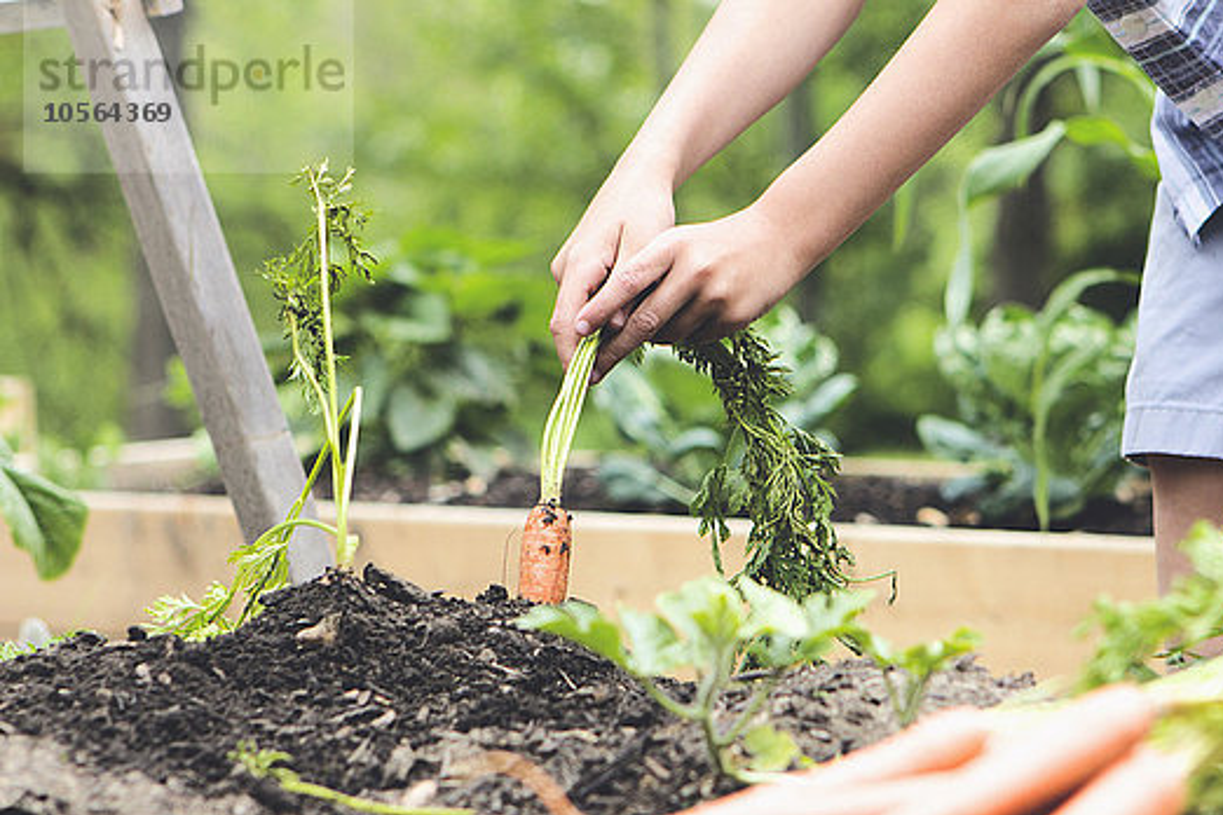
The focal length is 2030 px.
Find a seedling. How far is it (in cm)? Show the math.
Position in the image: (317, 382)
Edges: (237, 626), (350, 172)
Size in the image = √((350 - 237)² + (626 - 172)²) = 468 px
Actual size ≈ 23.0 cm
Depth = focal length × actual size / size in the image = 2030 × 23.0 / 468 = 99.8 cm
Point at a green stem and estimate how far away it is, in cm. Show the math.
Position in the image: (331, 375)
Edges: (317, 188), (345, 563)
Size in the image = √((345 - 317)² + (563 - 188)²) = 376 px
Actual size ≈ 17.8 cm
Depth = focal length × actual size / size in the image = 2030 × 17.8 / 376 = 96.1 cm
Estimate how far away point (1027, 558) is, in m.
1.345
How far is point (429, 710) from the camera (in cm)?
88.0
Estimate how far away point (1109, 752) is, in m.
0.729
